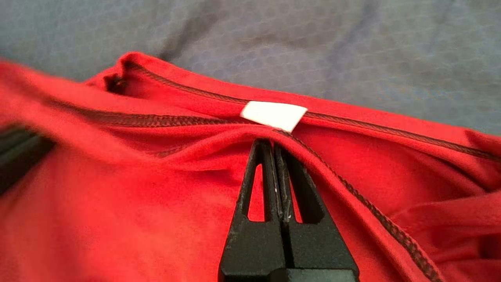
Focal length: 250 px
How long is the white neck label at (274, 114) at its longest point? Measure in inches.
1.1 inches

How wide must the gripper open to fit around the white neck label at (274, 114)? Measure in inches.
0.5 inches

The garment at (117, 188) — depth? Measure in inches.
5.3 inches

